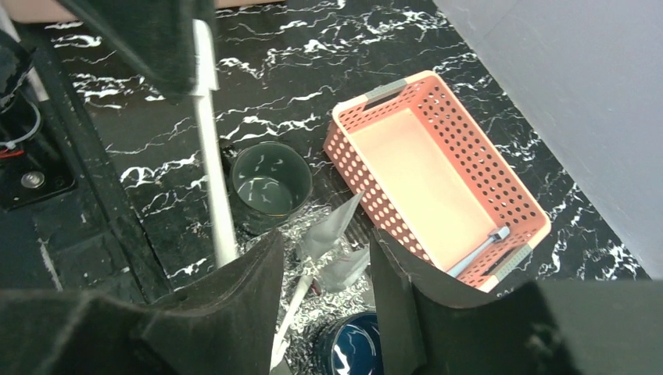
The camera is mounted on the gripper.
Let me check the distance from the basket near (355, 160) to the point at (367, 204). (Unit: inches) Number only.
Answer: 2.6
Say how much deeper the point at (582, 204) sits than the basket near (355, 160). (Unit: inches) Number only.
Answer: 7.8
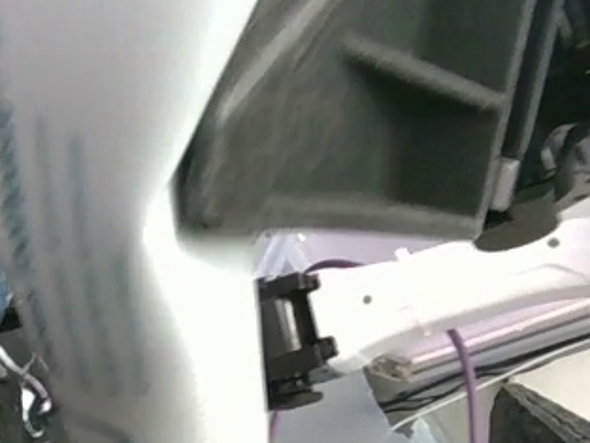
Let me check the distance from the point at (413, 163) to the point at (110, 61). (Unit: inches) Number only.
Answer: 3.0
Say how much deeper the point at (370, 432) sits than the point at (387, 129). (Unit: inches) Number only.
Answer: 29.0
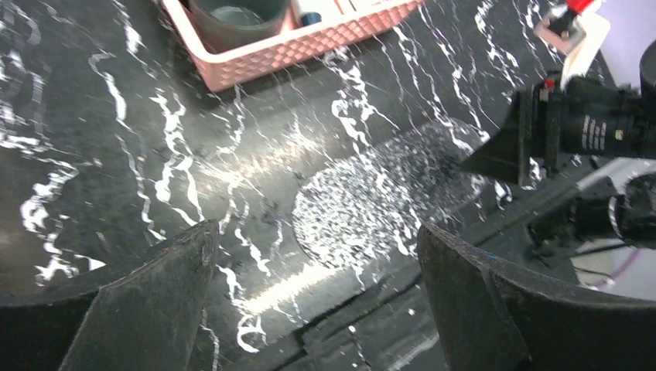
Let me check the distance from the tray near (371, 209) to the point at (193, 213). (Unit: inches) Number only.
Answer: 7.8
Say how much deeper the tray near (371, 209) sits than the point at (462, 261). (Unit: inches) Number only.
Answer: 11.7
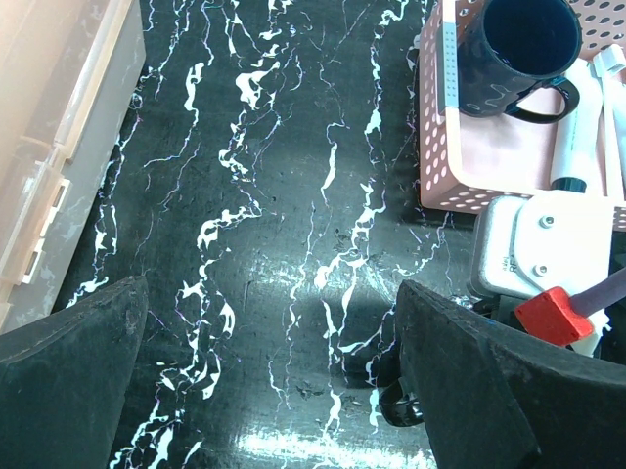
Let me check the distance from the table near (261, 195) to the pink basket near (437, 147). (Unit: inches) Number only.
Answer: 6.1
